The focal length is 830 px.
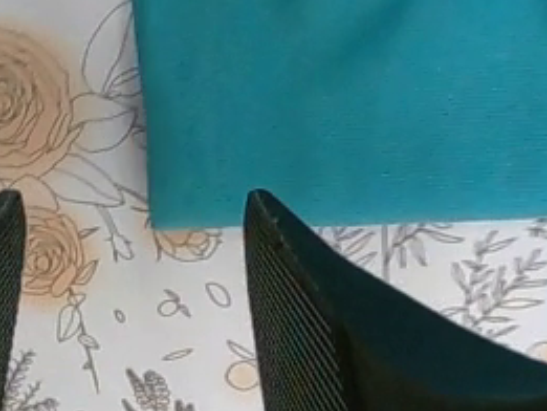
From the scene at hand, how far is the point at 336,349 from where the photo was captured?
0.084m

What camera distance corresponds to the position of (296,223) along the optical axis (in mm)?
129

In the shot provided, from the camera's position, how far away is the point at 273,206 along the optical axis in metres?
0.138

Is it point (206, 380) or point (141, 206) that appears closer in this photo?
point (141, 206)

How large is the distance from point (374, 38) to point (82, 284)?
9.8 cm

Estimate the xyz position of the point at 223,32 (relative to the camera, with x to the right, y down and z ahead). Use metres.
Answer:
(-0.011, -0.040, 0.187)

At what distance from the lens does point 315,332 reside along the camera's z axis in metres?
0.092

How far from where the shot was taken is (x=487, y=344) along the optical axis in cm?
8.8

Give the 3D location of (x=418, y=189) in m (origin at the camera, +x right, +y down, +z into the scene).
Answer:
(0.034, -0.004, 0.204)

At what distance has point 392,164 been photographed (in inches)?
7.95

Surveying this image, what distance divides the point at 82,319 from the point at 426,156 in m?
0.099

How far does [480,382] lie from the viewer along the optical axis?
7.3cm

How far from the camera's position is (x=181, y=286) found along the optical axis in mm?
219

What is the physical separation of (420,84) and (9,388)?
0.139 m

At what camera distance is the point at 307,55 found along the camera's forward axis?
19.1 cm

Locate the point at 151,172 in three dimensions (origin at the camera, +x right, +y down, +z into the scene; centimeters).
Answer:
(-3.0, -0.8, 20.1)

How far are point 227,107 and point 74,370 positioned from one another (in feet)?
0.289

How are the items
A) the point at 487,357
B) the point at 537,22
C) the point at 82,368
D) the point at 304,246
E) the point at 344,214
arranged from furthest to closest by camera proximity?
1. the point at 82,368
2. the point at 344,214
3. the point at 537,22
4. the point at 304,246
5. the point at 487,357

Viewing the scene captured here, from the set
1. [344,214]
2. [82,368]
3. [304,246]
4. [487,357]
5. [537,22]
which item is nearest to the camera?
[487,357]

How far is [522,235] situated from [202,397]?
3.69 inches

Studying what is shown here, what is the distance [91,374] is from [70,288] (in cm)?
2.7

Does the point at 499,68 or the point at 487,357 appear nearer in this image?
the point at 487,357
